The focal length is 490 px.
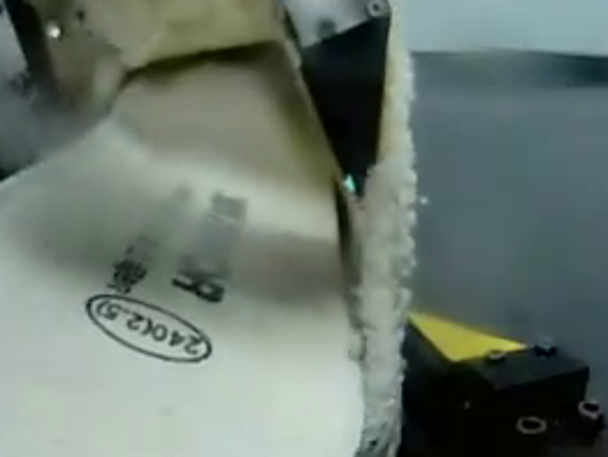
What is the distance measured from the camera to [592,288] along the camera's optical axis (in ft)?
0.520

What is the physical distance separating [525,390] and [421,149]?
0.172m

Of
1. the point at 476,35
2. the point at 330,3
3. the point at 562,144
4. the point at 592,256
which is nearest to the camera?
the point at 330,3

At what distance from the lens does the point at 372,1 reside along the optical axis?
0.091 meters

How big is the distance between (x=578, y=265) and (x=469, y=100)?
6.09 inches

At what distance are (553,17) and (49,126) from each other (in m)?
0.439

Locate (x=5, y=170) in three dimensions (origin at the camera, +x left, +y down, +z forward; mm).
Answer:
(72, -12, 103)

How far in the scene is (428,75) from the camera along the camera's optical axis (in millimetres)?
327

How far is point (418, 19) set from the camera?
353 millimetres

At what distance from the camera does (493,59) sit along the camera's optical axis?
0.369m

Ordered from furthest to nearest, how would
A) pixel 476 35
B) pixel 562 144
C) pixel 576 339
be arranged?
pixel 476 35
pixel 562 144
pixel 576 339

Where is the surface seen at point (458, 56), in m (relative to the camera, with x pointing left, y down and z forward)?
(-0.128, -0.133, 0.366)

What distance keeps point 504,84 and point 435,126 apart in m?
0.108

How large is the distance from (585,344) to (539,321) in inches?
0.73

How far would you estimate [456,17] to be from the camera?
14.15 inches

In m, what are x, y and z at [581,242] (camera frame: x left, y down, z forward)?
(-0.115, 0.010, 0.181)

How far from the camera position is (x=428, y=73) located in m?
0.330

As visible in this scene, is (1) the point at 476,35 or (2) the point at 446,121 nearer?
(2) the point at 446,121

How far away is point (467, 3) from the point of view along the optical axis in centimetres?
35.5

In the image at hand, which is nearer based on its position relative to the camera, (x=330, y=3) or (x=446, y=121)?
(x=330, y=3)

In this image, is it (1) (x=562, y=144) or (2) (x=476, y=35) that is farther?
(2) (x=476, y=35)

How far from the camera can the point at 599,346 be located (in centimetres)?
13.6
